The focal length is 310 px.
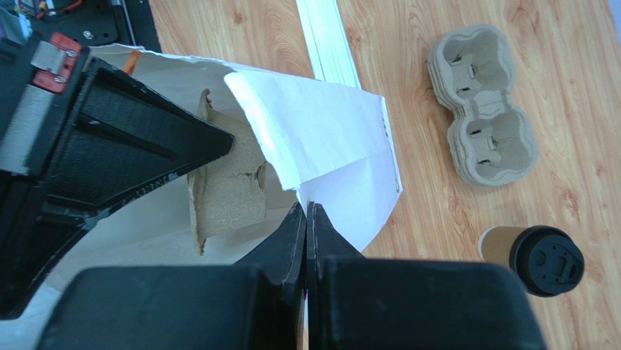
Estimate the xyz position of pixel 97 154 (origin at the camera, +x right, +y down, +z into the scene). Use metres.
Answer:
(-0.089, -0.008, 0.132)

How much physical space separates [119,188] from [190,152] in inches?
1.50

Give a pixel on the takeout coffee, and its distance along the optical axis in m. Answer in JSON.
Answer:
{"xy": [535, 257], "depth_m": 0.380}

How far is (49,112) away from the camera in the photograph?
0.11 m

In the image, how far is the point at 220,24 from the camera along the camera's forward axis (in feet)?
1.47

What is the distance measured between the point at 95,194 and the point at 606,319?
715 millimetres

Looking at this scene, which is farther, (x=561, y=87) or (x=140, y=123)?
(x=561, y=87)

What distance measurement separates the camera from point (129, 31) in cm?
43.5

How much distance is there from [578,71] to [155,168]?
0.64 metres

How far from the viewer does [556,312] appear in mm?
490

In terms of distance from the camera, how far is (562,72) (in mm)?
497

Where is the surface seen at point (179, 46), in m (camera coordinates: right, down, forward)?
(-0.180, -0.180, 0.441)

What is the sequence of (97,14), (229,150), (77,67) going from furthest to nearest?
(97,14)
(229,150)
(77,67)

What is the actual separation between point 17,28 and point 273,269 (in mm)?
554

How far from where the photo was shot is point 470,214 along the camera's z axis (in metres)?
0.48

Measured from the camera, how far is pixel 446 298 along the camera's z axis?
0.03 meters

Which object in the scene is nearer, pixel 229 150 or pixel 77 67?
pixel 77 67

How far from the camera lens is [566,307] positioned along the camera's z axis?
0.49 meters
